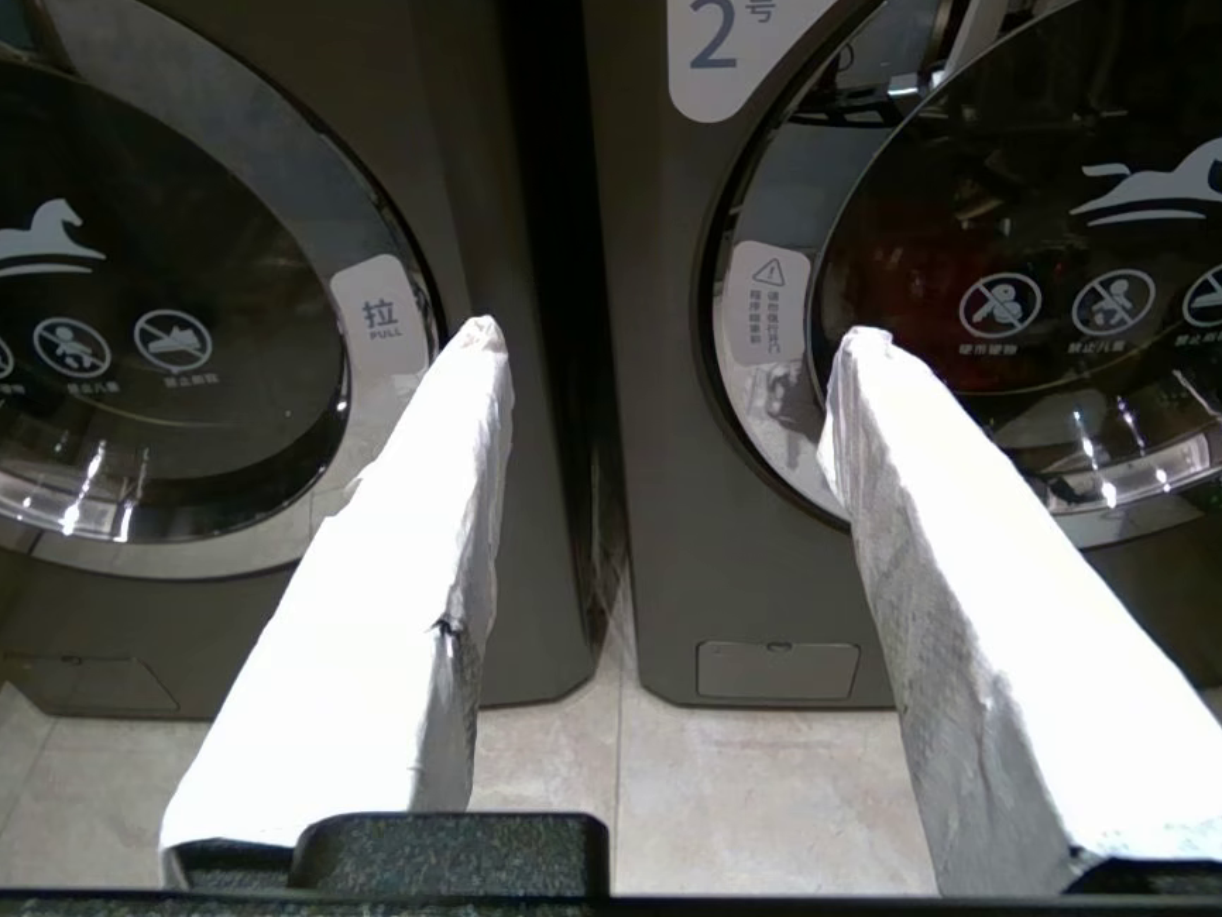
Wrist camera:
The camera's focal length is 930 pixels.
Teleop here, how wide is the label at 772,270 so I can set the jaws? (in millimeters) Probably around 56 mm.
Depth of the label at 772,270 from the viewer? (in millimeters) It's roughly 626 mm from the lens.
